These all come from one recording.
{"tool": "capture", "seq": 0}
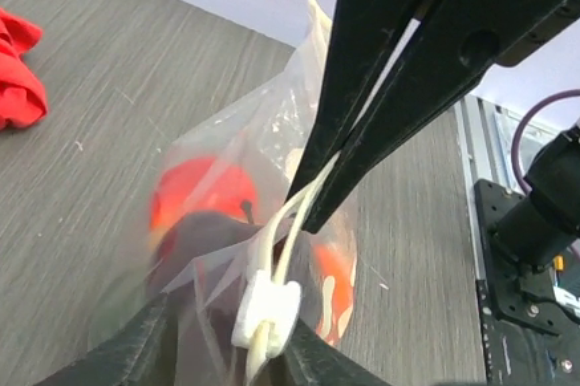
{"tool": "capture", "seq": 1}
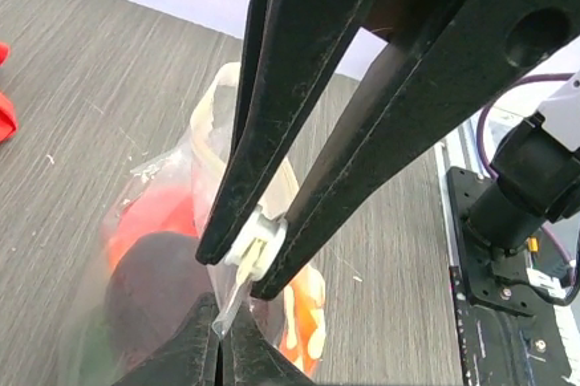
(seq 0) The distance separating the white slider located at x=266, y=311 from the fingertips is 3.3 centimeters.
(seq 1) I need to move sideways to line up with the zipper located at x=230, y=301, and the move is 0.3 centimeters right.
